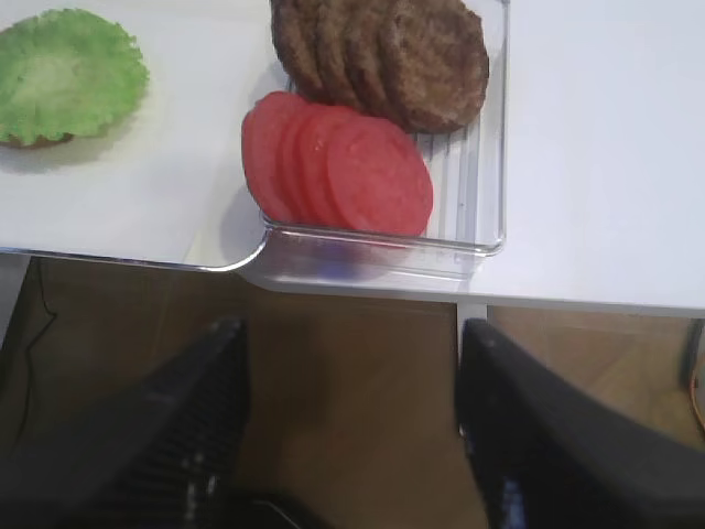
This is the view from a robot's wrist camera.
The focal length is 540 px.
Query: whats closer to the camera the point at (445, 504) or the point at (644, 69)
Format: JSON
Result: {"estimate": "point at (644, 69)"}
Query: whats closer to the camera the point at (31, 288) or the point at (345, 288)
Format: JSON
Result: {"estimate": "point at (345, 288)"}
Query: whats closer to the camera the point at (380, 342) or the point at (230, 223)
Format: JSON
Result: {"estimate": "point at (230, 223)"}
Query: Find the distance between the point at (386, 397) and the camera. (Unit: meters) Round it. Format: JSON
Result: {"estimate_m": 1.10}
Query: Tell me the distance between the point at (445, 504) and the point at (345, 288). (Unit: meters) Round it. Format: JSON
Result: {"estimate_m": 0.85}
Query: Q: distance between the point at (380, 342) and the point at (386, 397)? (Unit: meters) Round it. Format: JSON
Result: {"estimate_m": 0.11}
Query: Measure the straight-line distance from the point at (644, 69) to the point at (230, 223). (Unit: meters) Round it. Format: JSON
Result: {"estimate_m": 0.31}
